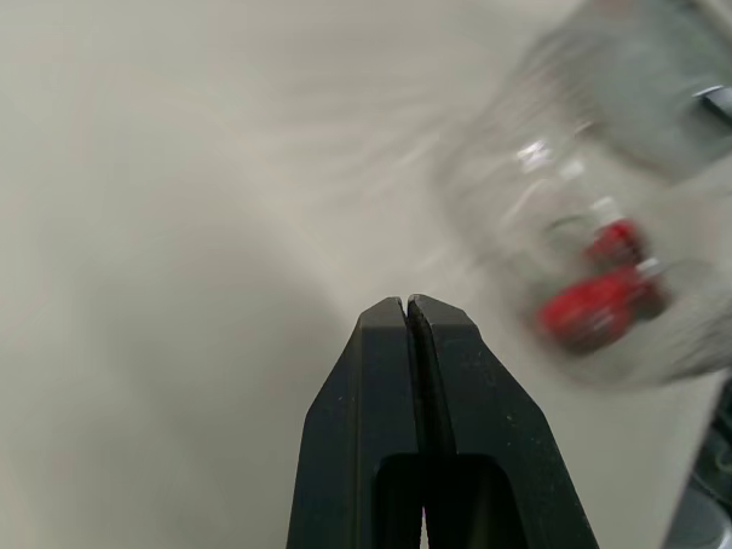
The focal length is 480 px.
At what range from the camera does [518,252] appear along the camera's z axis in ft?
0.75

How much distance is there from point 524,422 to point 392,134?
18.4cm

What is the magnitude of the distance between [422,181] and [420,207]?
0.054 ft

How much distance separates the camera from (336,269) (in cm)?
16.7

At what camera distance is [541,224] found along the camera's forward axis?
248 mm

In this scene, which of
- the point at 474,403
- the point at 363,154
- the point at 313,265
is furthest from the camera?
the point at 363,154

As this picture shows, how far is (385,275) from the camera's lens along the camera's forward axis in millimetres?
178

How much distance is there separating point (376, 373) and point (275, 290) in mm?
87

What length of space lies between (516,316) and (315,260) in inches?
3.68

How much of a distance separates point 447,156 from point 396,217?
0.06 metres

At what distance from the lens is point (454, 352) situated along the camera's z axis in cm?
7.0

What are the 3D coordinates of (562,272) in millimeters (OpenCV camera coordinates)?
(97, -1, 235)

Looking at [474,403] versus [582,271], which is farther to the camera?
[582,271]

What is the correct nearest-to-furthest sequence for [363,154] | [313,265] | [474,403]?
[474,403], [313,265], [363,154]

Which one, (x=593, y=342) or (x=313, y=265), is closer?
(x=313, y=265)

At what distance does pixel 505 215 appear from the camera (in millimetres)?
237

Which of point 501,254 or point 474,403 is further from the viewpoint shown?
point 501,254

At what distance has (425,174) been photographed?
222mm

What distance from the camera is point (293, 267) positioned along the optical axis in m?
0.16

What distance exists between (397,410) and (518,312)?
156 mm

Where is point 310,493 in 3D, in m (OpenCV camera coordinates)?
(-0.007, 0.027, 0.057)

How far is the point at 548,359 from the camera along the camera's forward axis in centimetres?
19.8

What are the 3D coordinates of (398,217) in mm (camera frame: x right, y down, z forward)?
(14, -24, 199)
